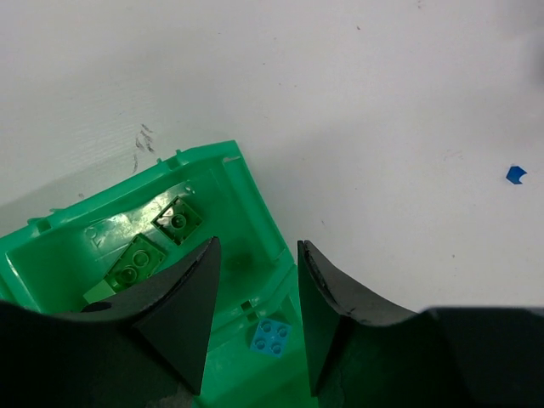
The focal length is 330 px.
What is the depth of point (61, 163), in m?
0.279
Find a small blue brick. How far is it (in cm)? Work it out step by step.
Pixel: (270, 336)
Edge pixels: (265, 354), (276, 321)
Size in the image = √((276 - 265)² + (354 - 321)²) = 35 px
Actual size ≈ 3.1 cm
Distance from the camera = focal length · actual size / size in the image = 330 · 3.1 / 35 = 29.2 cm
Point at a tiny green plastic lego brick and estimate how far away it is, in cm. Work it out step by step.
Pixel: (178, 220)
Edge pixels: (165, 234), (190, 207)
Size in the image = √((190 - 165)² + (234 - 207)²) = 37 px
Actual size ≈ 3.0 cm
Distance from the camera = focal length · actual size / size in the image = 330 · 3.0 / 37 = 26.8 cm
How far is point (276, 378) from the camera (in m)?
0.322
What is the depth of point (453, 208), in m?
0.374
